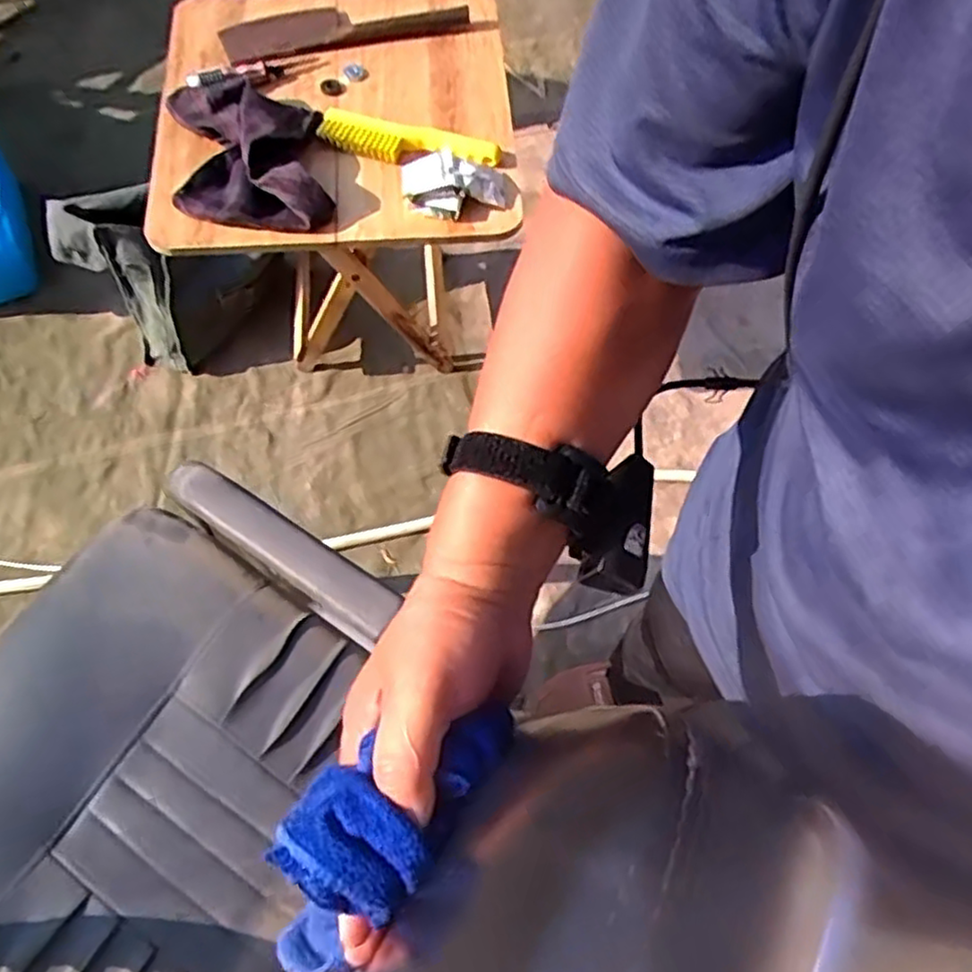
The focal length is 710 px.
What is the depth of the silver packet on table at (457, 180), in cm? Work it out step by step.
Edge pixels: (403, 196), (506, 177)
Physical size ≈ 13.9 cm
Size in pixels = √((506 - 403)² + (196 - 177)²) = 105 px
Depth = focal length · physical size / size in pixels = 710 · 13.9 / 105 = 94.0 cm
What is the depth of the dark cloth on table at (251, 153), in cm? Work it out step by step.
Edge pixels: (173, 202), (334, 202)
Physical size ≈ 21.5 cm
Size in pixels = 334 - 173 = 161 px
Depth = focal length · physical size / size in pixels = 710 · 21.5 / 161 = 94.8 cm
